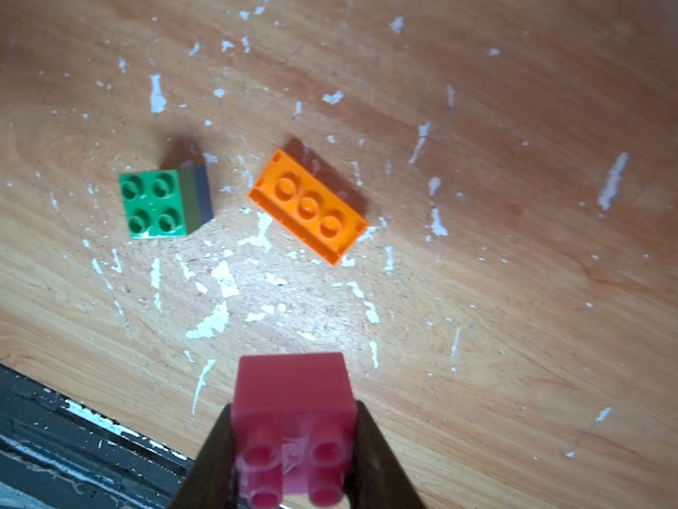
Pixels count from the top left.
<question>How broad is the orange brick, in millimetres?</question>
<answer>31 millimetres</answer>
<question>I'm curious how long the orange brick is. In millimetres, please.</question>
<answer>65 millimetres</answer>
